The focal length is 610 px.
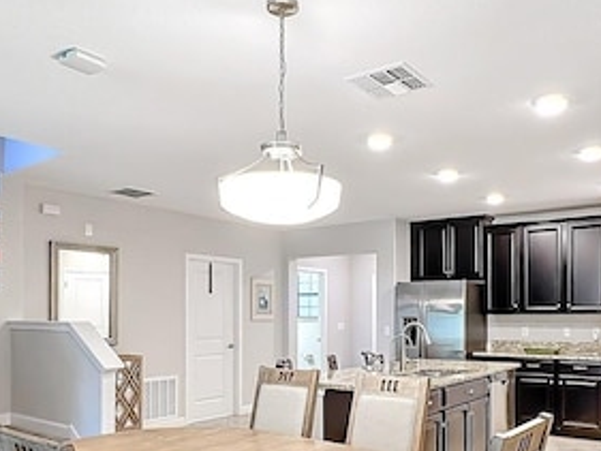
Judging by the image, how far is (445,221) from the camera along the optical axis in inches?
281

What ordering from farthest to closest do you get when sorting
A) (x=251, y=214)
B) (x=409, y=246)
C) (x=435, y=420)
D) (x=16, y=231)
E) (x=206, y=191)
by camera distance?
(x=409, y=246) > (x=206, y=191) > (x=16, y=231) > (x=435, y=420) > (x=251, y=214)

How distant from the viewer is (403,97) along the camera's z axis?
11.0 ft

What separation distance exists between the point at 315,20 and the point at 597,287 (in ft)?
15.7

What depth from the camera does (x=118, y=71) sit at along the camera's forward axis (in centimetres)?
311

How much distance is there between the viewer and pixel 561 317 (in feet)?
21.0

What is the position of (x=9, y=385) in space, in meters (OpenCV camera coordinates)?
(-2.40, 1.35, 4.99)

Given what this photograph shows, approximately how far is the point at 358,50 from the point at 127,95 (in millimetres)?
1337

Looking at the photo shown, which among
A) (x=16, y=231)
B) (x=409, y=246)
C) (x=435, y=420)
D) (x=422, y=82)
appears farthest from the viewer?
(x=409, y=246)

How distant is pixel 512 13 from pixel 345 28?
2.12 feet

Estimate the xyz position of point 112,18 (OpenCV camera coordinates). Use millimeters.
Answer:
(-734, -791, 2580)

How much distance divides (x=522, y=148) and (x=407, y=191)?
5.22ft

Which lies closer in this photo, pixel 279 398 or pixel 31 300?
pixel 279 398

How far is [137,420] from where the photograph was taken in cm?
549

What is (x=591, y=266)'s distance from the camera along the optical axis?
6.07m

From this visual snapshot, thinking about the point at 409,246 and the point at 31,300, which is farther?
the point at 409,246

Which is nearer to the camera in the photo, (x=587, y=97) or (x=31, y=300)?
(x=587, y=97)

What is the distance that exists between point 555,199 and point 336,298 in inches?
164

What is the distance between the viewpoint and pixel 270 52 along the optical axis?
2822 mm

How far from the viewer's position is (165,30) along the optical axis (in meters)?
2.66

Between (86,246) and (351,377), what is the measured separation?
3.42 metres

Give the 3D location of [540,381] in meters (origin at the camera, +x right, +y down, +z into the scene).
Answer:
(2.48, 1.62, 6.01)

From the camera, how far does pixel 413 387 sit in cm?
259
